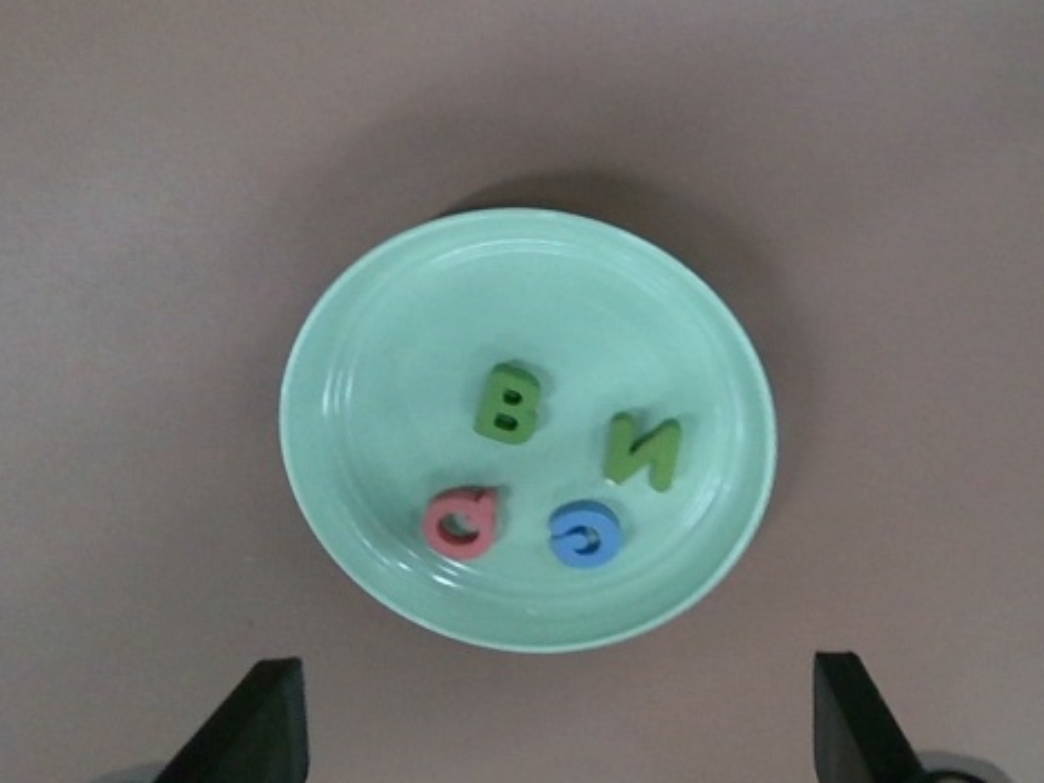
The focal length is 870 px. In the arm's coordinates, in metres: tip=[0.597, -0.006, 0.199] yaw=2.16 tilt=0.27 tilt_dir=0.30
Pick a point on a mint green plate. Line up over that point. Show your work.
Mint green plate: pixel (558, 295)
Going straight down, the gripper lands at: (622, 323)
Gap right in the image ≈ -0.026 m
Gap up in the image ≈ 0.012 m
Image right, in the arm's axes = (cos(yaw), sin(yaw)) = (cos(2.16), sin(2.16)) = (-0.556, 0.831)
Image up, in the arm's axes = (-sin(yaw), cos(yaw)) = (-0.831, -0.556)
Move = gap right · image right + gap up · image up = -0.026 · (-0.556, 0.831) + 0.012 · (-0.831, -0.556) = (0.004, -0.028) m
Goal = tip + move = (0.597, -0.006) + (0.004, -0.028) = (0.601, -0.034) m
Length of the move = √(0.004² + (-0.028)²) = 0.028 m
Lined up to begin with (within 0.02 m)? 0.028 ≥ 0.02, so no
